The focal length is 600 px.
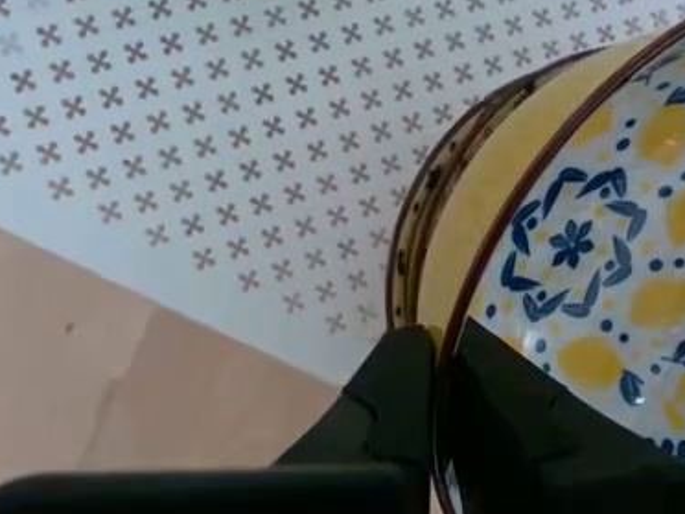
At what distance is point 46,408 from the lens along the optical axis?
34.1 cm

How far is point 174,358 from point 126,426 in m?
0.05

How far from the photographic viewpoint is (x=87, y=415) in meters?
0.34

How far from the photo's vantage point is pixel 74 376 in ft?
1.12

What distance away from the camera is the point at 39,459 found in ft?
1.13

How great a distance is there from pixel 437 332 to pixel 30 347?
30.6 centimetres

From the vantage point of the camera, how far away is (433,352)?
91 millimetres

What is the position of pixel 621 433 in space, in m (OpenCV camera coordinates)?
(0.030, 0.019, 0.063)

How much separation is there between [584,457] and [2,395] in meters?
0.35

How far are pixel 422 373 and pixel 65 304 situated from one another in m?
0.31

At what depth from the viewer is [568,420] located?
0.218ft

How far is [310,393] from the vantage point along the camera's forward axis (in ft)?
1.20

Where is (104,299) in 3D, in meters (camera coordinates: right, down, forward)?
(-0.134, 0.024, 0.343)

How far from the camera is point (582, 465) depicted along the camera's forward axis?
0.186 ft

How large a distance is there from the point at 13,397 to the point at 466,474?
0.32 m

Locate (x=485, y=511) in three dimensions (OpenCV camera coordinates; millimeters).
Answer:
(18, 32, 76)

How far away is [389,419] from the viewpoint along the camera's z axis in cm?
6.9

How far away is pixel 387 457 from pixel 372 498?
25mm
